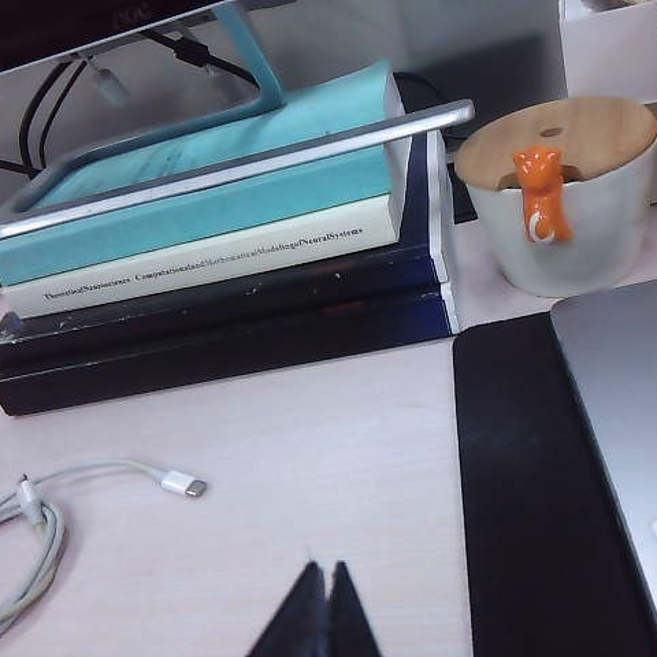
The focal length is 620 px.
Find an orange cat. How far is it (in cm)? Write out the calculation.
Location: (555, 189)
Edge pixels: (535, 145), (550, 240)
Apparent span = √((550 − 535)² + (240 − 145)²) = 96 px
Actual span ≈ 4.5 cm
Distance from the camera = focal length × actual span ÷ apparent span = 620 × 4.5 ÷ 96 = 29.1 cm
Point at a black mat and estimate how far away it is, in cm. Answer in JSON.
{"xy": [533, 505], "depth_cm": 24.0}
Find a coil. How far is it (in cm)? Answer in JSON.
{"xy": [6, 548], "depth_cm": 30.2}
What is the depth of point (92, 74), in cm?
50.6
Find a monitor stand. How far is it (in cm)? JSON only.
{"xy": [255, 58], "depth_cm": 42.0}
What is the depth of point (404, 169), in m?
0.407
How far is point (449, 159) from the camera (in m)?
0.503
